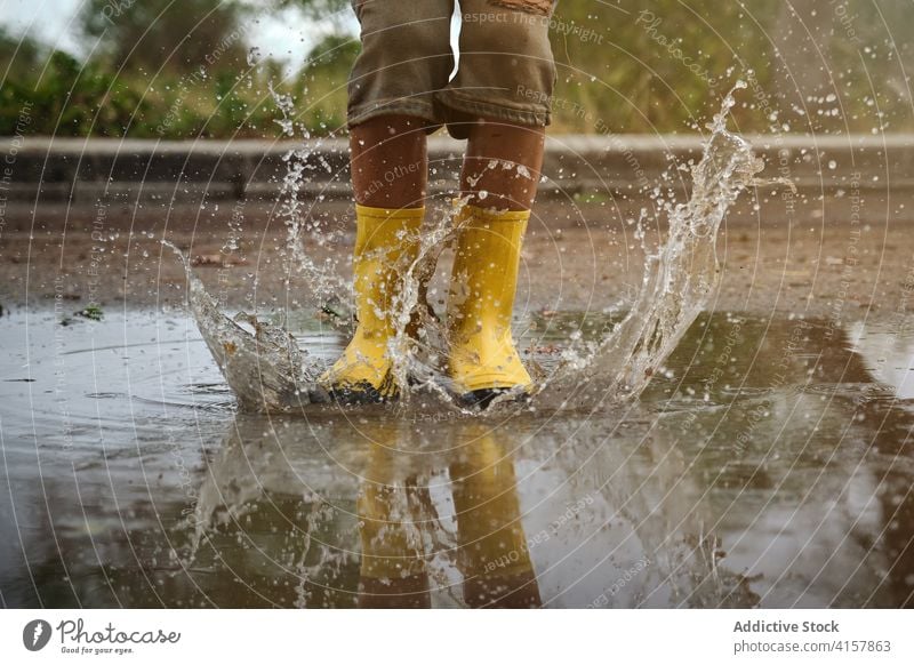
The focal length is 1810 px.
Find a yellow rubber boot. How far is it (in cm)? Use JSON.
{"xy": [484, 304], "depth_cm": 207.9}
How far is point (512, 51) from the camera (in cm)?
198.5
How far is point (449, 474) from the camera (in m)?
1.780
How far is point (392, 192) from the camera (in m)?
2.052
